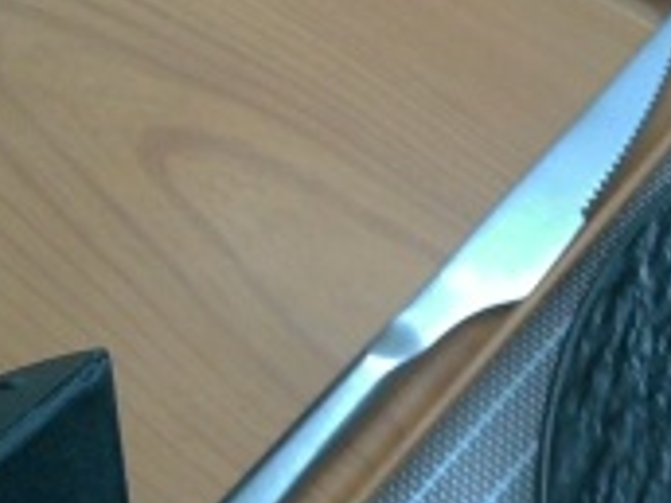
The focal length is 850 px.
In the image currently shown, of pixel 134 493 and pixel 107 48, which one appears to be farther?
pixel 107 48

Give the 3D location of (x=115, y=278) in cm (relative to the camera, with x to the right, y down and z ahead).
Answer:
(-5.4, 0.7, 22.4)

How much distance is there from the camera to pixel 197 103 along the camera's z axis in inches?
9.81

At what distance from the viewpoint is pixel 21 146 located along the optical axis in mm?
253

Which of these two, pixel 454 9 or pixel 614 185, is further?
pixel 454 9

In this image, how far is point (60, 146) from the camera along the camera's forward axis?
25.0cm

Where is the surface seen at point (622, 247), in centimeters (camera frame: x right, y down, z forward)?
(6.2, -0.1, 17.6)

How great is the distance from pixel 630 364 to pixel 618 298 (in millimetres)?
14

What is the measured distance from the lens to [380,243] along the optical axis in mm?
213

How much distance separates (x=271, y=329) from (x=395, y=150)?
59mm

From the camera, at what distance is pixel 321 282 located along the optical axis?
211 millimetres

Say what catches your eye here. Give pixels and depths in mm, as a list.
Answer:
- knife [419,329]: 195 mm

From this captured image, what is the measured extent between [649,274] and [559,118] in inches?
2.45

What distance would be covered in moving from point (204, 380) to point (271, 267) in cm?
3.3

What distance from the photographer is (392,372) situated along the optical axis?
0.190m

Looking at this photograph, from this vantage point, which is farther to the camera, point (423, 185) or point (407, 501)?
point (423, 185)

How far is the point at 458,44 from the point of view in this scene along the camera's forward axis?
242mm

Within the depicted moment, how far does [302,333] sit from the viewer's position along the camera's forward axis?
0.205 m
